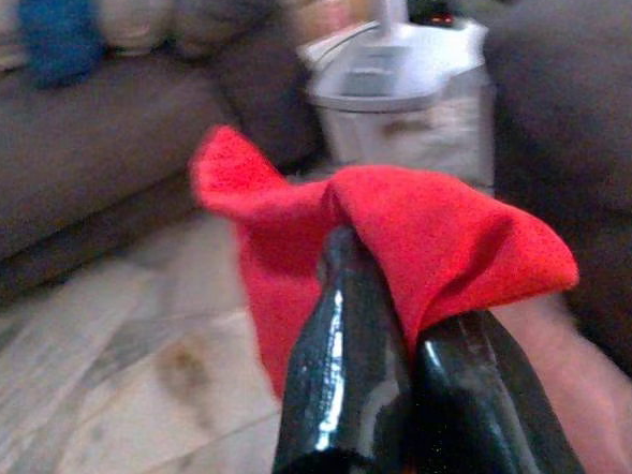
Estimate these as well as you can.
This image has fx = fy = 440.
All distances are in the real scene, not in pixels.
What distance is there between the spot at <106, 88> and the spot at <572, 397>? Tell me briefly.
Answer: roughly 98.4 cm
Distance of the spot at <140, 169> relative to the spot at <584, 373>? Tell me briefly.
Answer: Around 90.3 cm, point to point.
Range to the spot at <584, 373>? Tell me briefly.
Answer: It's roughly 45.7 cm from the lens.
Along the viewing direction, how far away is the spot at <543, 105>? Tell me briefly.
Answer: Around 40.7 cm.
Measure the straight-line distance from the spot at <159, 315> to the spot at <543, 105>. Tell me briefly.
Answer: Around 92.9 cm, point to point.
